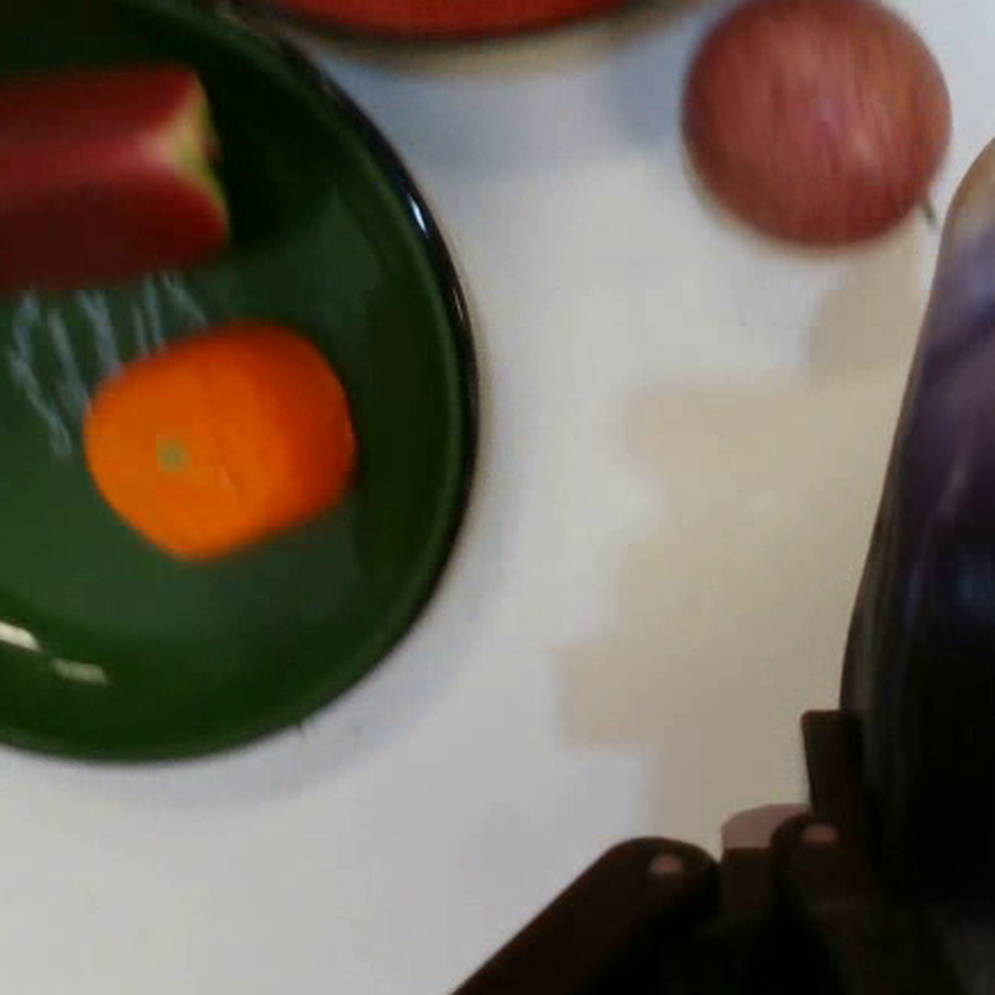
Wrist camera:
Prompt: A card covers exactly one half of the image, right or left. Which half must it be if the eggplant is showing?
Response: left

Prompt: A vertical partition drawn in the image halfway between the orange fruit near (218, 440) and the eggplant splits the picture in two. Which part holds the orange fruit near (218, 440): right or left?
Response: left

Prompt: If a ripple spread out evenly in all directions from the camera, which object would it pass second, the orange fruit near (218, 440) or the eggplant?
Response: the orange fruit

